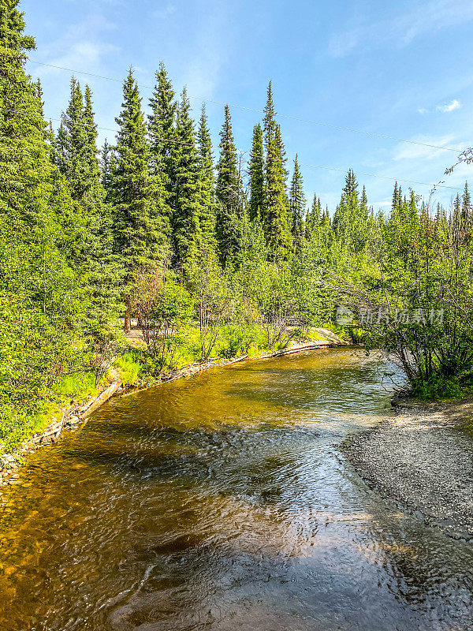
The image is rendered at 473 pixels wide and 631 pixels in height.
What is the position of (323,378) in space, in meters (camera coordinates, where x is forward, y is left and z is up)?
(17.89, -4.23, -3.08)

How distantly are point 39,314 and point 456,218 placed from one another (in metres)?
13.4

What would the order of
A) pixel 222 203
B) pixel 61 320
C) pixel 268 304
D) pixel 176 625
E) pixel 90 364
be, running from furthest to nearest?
pixel 222 203 > pixel 268 304 > pixel 90 364 > pixel 61 320 > pixel 176 625

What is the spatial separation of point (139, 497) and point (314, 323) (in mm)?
23231

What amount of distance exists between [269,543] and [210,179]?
37.9 m

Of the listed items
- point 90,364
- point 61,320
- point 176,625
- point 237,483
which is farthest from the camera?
point 90,364

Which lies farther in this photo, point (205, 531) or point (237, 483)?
point (237, 483)

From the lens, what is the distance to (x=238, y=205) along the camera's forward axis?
4159 cm

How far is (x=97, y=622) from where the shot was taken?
4766 millimetres

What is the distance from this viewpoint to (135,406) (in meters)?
13.7

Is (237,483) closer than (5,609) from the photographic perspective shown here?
No

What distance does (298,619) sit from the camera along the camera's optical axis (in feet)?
15.4

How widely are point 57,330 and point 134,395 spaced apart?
17.7ft

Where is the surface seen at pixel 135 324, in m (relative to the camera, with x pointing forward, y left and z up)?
(26.20, 7.20, -0.64)

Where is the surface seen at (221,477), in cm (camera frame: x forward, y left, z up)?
(845, 33, -372)

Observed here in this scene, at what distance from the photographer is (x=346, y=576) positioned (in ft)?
17.6

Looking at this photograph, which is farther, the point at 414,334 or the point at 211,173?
the point at 211,173

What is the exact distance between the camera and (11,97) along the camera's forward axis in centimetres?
1595

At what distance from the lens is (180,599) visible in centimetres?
510

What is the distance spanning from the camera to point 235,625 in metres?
4.64

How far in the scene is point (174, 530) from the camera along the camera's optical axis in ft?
21.6

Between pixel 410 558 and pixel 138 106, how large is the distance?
88.1ft

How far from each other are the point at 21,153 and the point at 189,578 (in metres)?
16.3
